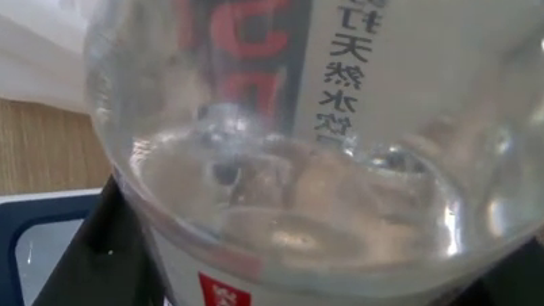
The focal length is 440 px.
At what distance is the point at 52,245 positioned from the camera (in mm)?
180

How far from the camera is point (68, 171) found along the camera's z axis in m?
0.274

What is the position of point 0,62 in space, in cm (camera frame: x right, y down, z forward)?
(-15.2, -5.0, 23.3)

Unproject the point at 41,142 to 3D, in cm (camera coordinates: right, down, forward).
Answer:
(-14.4, -0.6, 26.5)

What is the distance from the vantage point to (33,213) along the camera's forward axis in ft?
0.592

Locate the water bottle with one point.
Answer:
(353, 129)

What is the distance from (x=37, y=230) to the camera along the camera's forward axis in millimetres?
179

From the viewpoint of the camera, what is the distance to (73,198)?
194mm

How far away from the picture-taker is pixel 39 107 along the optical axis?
27.3 cm

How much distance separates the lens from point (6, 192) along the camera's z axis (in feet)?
0.769

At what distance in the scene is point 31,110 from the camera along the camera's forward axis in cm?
26.8
